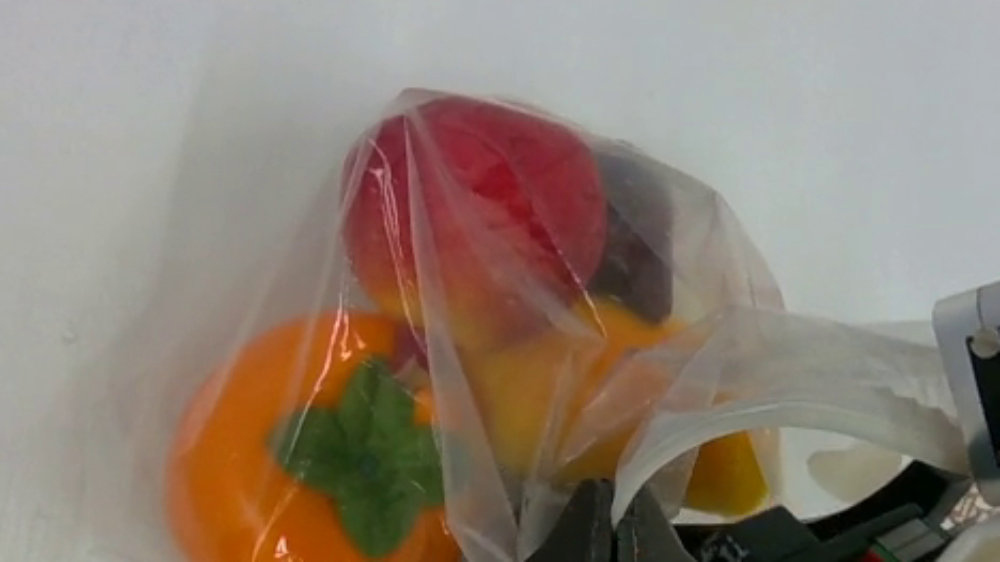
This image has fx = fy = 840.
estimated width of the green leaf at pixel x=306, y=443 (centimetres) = 2.0
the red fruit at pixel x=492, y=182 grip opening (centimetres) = 7.0
